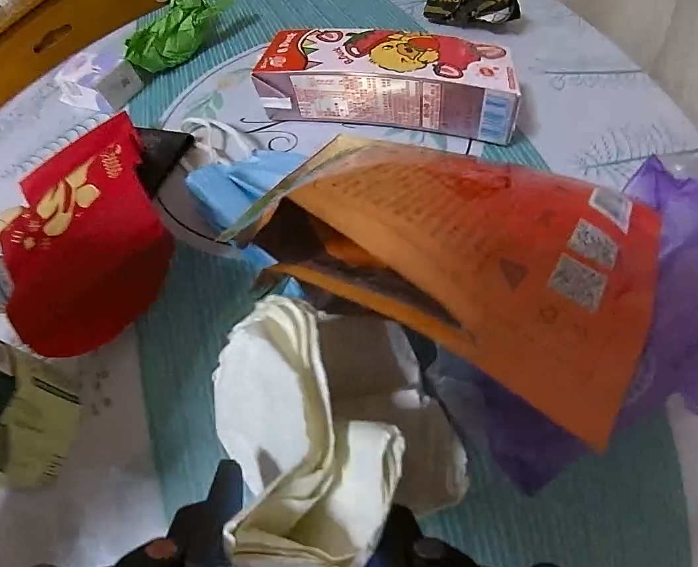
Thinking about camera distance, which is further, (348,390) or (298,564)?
(348,390)

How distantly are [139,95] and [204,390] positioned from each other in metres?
0.243

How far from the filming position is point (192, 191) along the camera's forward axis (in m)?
0.173

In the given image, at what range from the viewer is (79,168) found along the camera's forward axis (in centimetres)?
17.0

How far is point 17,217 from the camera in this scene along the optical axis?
158 mm

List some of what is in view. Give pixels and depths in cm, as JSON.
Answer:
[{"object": "red bag", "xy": [79, 253], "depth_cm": 14.9}, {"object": "orange pouch", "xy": [477, 267], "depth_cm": 8.4}, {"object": "white paper wad", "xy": [326, 438], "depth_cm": 8.7}, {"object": "pink drink carton", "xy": [391, 85], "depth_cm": 18.1}, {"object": "green crumpled paper", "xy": [174, 30], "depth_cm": 25.1}]

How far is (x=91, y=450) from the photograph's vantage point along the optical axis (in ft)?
0.485

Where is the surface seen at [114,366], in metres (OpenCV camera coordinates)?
(-0.110, 0.036, 0.165)

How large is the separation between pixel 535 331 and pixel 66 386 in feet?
0.626

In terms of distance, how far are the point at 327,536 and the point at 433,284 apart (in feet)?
0.196

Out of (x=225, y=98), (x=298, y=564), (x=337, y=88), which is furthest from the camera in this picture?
(x=225, y=98)

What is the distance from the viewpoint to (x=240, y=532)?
75 millimetres

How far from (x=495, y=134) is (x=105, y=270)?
19.4 cm

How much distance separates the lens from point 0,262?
15.4 cm

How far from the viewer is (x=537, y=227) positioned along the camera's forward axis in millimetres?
94

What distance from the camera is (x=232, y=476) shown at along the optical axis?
0.319 ft

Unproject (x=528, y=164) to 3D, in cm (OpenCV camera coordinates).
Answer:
(9.5, -6.6, 19.4)

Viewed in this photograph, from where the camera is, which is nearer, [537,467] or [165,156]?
[537,467]
